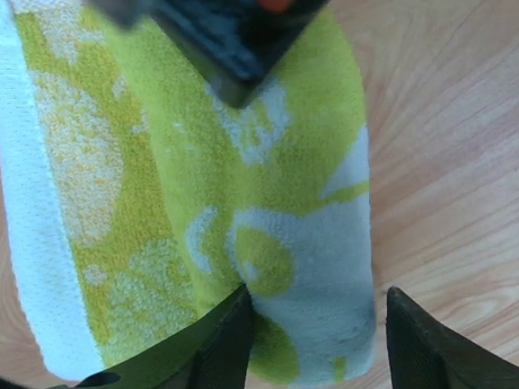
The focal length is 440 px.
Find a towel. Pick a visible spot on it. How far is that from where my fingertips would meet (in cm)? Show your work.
Where the fingertips would meet: at (318, 304), depth ≈ 14.9 cm
Towel: at (155, 197), depth ≈ 13.7 cm
Forward = object depth − fingertip depth = 13.7 − 14.9 = -1.2 cm
Right of the fingertips ≈ -5.1 cm
Down from the fingertips ≈ -3.5 cm
Straight-line distance = √(forward² + right² + down²) = √((-1.2)² + (-5.1)² + (-3.5)²) = 6.3 cm
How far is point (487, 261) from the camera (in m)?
0.15
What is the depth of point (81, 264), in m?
0.14
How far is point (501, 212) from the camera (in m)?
0.15
